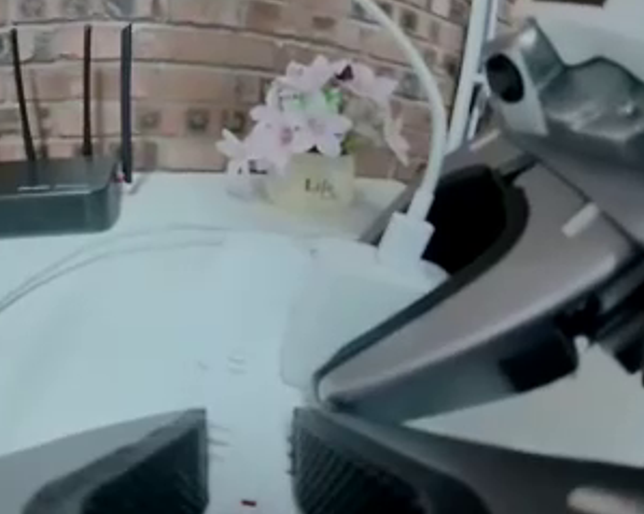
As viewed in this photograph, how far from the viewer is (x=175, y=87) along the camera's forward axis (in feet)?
1.425

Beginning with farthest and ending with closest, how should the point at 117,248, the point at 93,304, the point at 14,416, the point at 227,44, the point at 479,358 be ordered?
the point at 227,44 → the point at 117,248 → the point at 93,304 → the point at 14,416 → the point at 479,358

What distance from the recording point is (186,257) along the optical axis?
26.5 centimetres

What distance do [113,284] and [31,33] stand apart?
1.450 ft

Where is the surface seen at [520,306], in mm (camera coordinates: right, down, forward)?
(46, 11, 73)

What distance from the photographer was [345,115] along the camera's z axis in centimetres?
36.1

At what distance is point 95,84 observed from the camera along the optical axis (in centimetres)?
37.2

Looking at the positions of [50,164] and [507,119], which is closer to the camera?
[507,119]

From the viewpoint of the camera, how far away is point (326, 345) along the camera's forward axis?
12.5 cm

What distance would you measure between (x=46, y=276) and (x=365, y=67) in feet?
1.326

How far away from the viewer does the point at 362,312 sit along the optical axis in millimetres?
118

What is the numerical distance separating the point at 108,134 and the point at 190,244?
0.994 ft

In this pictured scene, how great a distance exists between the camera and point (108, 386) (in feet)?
0.441

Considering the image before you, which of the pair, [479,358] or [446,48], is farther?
[446,48]

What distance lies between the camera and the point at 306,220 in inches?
15.68

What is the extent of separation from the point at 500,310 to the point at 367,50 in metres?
0.622

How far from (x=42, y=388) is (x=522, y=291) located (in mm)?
199

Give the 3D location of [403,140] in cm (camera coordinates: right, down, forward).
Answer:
(10.2, -13.8, 38.7)

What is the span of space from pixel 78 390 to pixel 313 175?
348 mm

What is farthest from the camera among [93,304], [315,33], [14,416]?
[315,33]

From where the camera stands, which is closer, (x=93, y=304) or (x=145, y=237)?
(x=93, y=304)

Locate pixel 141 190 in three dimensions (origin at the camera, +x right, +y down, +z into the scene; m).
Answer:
(-0.244, -0.094, 0.391)

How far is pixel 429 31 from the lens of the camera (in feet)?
1.952
